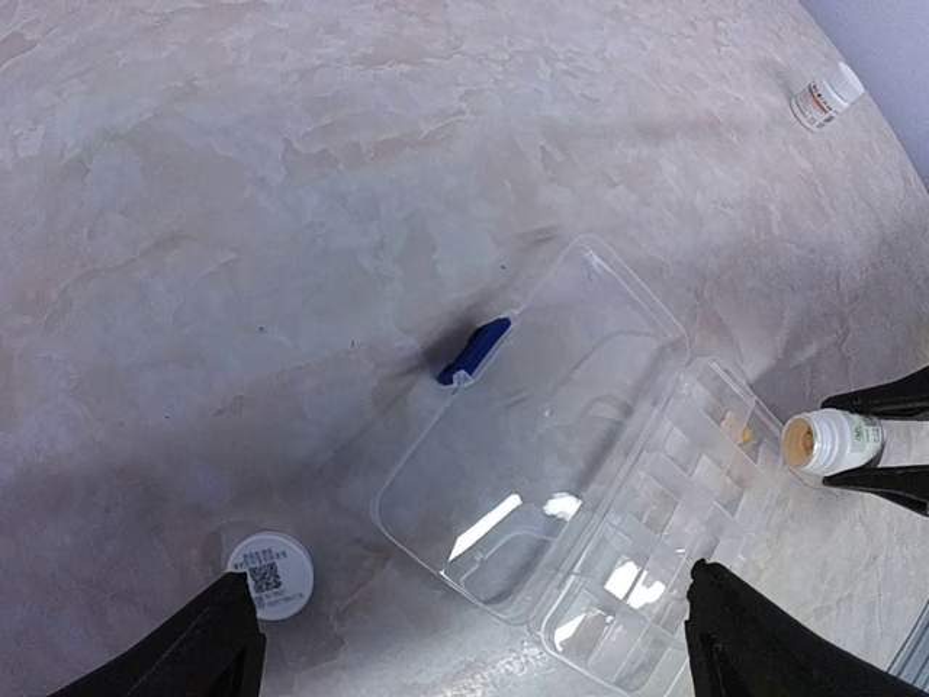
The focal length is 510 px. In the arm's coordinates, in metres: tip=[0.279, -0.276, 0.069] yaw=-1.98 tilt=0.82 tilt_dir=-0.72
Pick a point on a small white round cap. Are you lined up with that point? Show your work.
Small white round cap: at (276, 562)
Where the gripper would land if lowered vertically: (410, 570)
Error right in the image: about -0.042 m
Error up in the image: about 0.004 m
Image right, in the arm's axes = (cos(yaw), sin(yaw)) = (cos(-1.98), sin(-1.98)) = (-0.398, -0.917)
Image up, in the arm's axes = (-sin(yaw), cos(yaw)) = (0.917, -0.398)
Move = error right * image right + error up * image up = -0.042 * (-0.398, -0.917) + 0.004 * (0.917, -0.398) = (0.020, 0.037) m
Target = tip + move = (0.279, -0.276) + (0.020, 0.037) = (0.299, -0.239) m
Length of the move = sqrt(0.020^2 + 0.037^2) = 0.042 m
Lined up (within 0.02 m)? 0.042 >= 0.02, so no
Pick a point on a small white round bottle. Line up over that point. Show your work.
Small white round bottle: at (828, 442)
Where the gripper would land if lowered vertically: (410, 570)
Error right in the image: about 0.152 m
Error up in the image: about 0.032 m
Image right, in the arm's axes = (cos(yaw), sin(yaw)) = (cos(-1.98), sin(-1.98)) = (-0.398, -0.917)
Image up, in the arm's axes = (-sin(yaw), cos(yaw)) = (0.917, -0.398)
Move = error right * image right + error up * image up = 0.152 * (-0.398, -0.917) + 0.032 * (0.917, -0.398) = (-0.031, -0.152) m
Target = tip + move = (0.279, -0.276) + (-0.031, -0.152) = (0.248, -0.428) m
Length of the move = sqrt((-0.031)^2 + (-0.152)^2) = 0.155 m
Lined up already (within 0.02 m)? 0.155 >= 0.02, so no
